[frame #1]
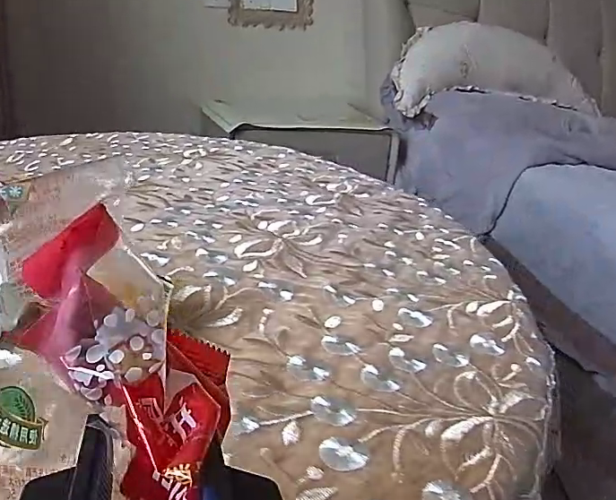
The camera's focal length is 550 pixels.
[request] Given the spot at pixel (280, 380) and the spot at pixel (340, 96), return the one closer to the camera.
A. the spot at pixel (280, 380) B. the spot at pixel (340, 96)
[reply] A
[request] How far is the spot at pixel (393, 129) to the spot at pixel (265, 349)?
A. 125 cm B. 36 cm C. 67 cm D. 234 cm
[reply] A
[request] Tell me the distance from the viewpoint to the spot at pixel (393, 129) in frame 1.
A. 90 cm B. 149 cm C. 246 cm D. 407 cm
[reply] B
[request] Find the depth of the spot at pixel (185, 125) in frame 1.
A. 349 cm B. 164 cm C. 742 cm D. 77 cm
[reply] B
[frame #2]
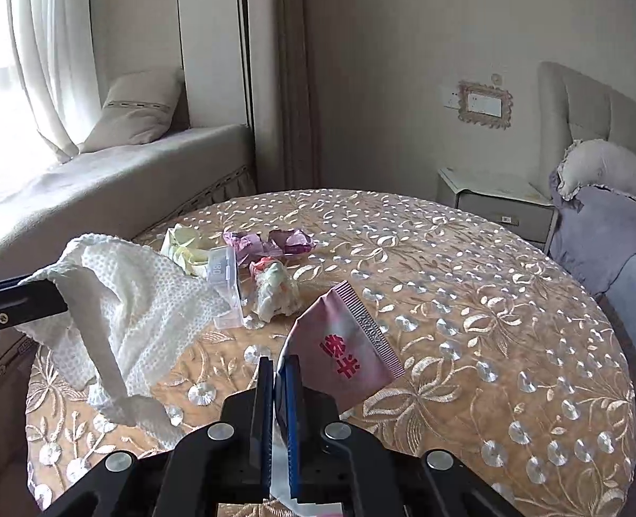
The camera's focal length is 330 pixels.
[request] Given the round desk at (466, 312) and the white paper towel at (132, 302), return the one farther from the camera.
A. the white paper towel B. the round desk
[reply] B
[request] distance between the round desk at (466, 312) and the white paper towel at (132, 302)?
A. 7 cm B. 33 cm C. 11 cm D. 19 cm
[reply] B
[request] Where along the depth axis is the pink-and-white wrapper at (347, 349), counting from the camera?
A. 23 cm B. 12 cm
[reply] B
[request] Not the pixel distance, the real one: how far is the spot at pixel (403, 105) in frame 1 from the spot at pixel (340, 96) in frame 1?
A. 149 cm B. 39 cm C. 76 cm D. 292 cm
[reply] B
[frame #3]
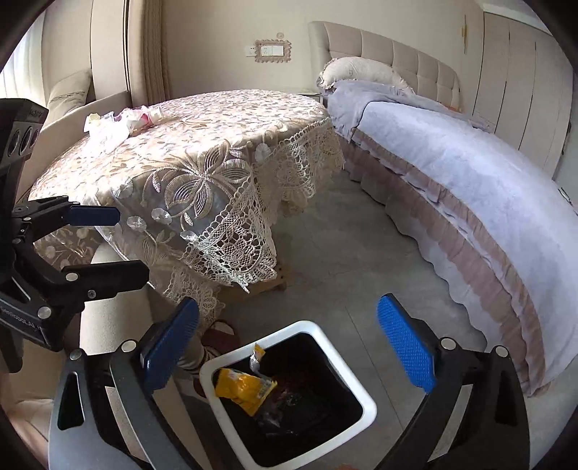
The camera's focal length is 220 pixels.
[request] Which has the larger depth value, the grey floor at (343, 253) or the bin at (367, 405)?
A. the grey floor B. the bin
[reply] A
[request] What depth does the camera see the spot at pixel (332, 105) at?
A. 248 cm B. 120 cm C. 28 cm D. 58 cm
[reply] B
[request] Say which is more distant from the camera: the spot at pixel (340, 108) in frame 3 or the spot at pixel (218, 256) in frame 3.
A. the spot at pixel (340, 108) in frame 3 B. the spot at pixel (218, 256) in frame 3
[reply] A
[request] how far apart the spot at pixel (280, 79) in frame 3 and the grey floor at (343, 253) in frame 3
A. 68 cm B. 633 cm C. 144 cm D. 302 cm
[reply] C
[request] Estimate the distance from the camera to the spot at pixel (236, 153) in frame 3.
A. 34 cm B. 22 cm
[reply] B
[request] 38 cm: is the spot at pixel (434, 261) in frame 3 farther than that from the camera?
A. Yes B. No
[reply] A
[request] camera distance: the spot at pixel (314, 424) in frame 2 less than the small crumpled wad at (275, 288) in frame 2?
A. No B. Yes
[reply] B
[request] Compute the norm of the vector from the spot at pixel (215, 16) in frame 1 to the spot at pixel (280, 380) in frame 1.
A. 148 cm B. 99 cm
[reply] A
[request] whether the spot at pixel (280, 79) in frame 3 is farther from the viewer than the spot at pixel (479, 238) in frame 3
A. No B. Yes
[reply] B
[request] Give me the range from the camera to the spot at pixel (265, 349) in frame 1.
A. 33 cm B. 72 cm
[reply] A
